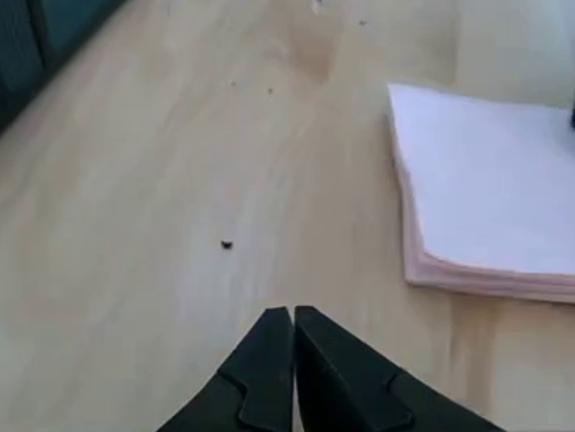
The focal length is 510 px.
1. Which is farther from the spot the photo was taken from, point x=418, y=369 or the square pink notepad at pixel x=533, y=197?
square pink notepad at pixel x=533, y=197
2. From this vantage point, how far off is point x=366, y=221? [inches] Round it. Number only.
6
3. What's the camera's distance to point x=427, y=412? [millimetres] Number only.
63
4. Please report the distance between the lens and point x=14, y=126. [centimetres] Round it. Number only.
15
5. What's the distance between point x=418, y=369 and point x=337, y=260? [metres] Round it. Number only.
0.03
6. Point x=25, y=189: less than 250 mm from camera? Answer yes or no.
yes
